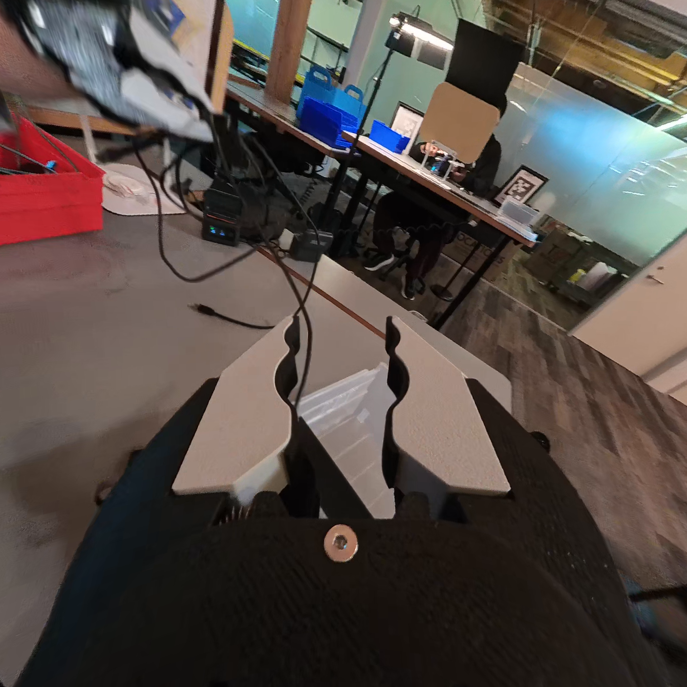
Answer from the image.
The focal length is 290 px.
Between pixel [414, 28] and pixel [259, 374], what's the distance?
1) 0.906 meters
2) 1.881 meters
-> 2
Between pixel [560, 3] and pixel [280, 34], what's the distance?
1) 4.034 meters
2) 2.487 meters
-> 2
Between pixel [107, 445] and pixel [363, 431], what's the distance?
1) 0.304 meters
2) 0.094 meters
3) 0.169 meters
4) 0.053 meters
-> 1
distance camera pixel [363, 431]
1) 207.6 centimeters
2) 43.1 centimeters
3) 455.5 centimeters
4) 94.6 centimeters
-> 2
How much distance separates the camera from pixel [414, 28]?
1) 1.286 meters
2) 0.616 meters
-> 1
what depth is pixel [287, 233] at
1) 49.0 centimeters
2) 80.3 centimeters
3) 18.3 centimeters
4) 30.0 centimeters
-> 2
